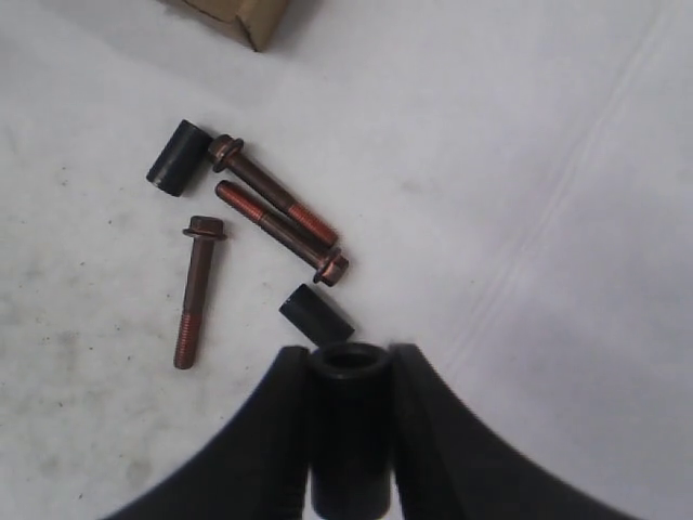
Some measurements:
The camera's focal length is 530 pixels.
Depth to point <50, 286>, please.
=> 27 cm.
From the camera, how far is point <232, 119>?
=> 26 cm.
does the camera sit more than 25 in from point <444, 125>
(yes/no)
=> No.
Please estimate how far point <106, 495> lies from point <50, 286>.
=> 11 cm.
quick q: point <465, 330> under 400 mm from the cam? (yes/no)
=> Yes.
